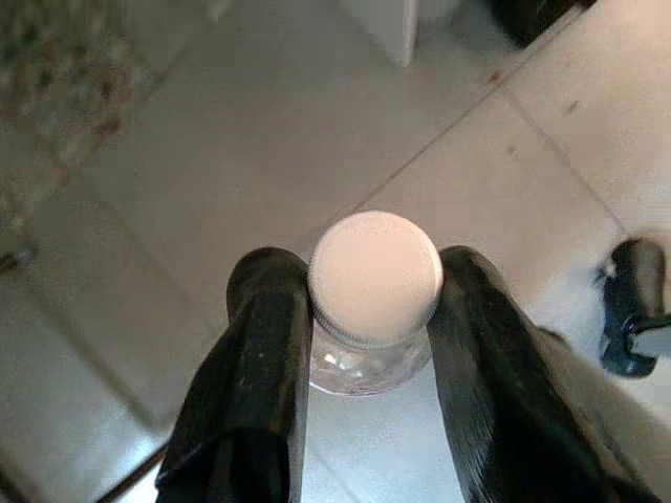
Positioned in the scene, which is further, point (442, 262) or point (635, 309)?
point (635, 309)

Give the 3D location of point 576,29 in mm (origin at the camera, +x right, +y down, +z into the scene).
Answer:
(324, -300, 581)

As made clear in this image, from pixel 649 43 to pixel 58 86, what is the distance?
93.5 centimetres

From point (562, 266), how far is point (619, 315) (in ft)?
0.316

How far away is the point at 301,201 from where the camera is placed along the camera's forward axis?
2.245ft

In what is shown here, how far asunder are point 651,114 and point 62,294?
104.3 cm

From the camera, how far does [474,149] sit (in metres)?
0.627

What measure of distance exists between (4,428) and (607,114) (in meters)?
1.250

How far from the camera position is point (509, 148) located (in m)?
0.618

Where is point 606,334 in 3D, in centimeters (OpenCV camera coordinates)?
(37.4, 12.1, 59.4)

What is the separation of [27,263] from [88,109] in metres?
0.344

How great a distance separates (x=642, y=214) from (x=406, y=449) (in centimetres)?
50.8

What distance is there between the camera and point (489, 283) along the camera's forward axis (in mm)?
82

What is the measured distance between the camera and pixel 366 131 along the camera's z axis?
64.9cm

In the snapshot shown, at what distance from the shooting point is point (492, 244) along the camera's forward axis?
0.637m

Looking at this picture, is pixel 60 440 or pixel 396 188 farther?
pixel 60 440

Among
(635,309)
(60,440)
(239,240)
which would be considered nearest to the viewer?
(635,309)

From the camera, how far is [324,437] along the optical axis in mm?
738

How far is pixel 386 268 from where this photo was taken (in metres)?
0.089

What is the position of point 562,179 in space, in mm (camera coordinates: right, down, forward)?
(320, -99, 610)

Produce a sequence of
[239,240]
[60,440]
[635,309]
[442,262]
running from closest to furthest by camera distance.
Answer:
[442,262] < [635,309] < [239,240] < [60,440]

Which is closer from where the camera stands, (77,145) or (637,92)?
(637,92)

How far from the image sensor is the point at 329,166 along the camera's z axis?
667mm
